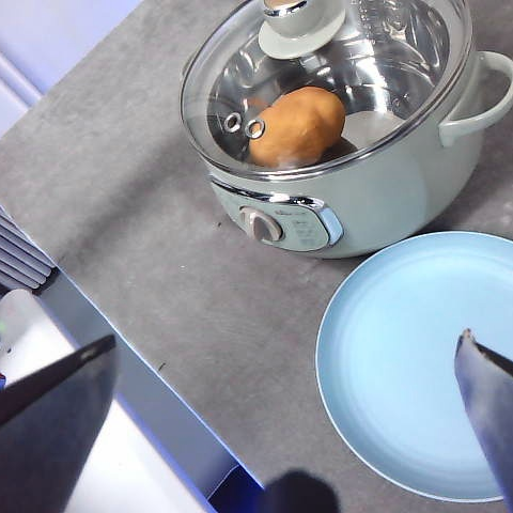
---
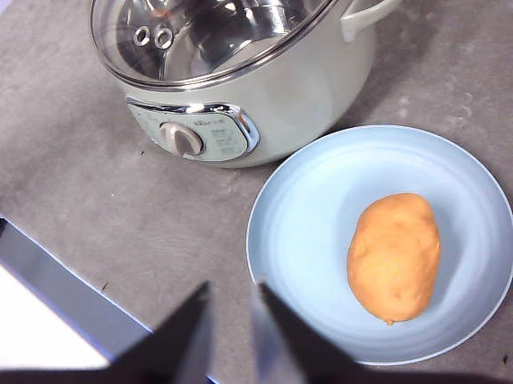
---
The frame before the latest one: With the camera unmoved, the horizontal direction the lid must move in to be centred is left.
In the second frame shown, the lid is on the left.
